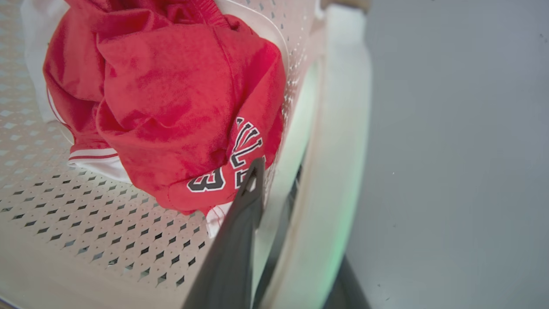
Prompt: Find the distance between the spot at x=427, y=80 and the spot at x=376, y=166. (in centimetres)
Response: 15.8 centimeters.

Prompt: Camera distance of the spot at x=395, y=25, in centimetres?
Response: 33.0 centimeters.

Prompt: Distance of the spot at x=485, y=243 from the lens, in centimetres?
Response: 36.6 centimeters.

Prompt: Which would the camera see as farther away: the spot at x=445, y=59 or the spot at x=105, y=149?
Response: The spot at x=445, y=59.

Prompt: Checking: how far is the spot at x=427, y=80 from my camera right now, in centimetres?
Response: 34.3 centimeters.

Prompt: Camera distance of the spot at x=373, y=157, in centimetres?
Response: 36.6 centimeters.

